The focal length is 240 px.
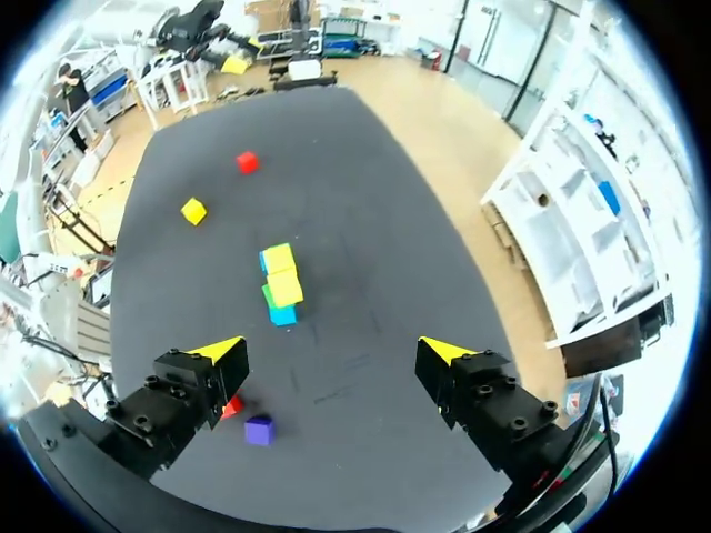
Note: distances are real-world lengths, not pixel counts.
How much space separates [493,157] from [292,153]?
6.990 feet

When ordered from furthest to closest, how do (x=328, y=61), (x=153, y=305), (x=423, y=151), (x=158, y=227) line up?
(x=328, y=61), (x=423, y=151), (x=158, y=227), (x=153, y=305)

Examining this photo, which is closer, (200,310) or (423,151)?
(200,310)

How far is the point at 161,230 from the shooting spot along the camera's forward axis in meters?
0.361

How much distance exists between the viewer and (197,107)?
197.4 centimetres

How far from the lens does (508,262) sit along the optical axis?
1.235m

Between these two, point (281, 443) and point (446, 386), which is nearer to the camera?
point (446, 386)

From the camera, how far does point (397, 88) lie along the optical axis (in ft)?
7.014

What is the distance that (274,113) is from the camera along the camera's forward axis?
0.537 m

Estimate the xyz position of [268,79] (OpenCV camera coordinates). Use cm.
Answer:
(-91.9, -227.8, 222.3)

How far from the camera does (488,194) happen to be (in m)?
1.353

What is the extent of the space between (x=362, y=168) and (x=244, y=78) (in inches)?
127.58

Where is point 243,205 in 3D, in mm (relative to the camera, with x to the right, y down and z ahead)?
(-176, -97, 394)

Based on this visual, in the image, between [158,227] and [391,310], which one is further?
[158,227]

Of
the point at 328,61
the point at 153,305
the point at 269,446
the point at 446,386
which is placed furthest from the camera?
the point at 328,61

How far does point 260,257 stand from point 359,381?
0.235m

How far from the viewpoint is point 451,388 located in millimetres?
72

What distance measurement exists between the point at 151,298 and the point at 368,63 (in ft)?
12.216

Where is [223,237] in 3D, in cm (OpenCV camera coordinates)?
(-19.9, -3.8, 36.4)

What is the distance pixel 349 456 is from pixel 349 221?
1.204 feet

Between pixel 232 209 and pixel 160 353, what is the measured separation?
0.283 meters

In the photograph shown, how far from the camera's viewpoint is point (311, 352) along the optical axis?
0.976ft

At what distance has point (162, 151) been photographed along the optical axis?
466 millimetres
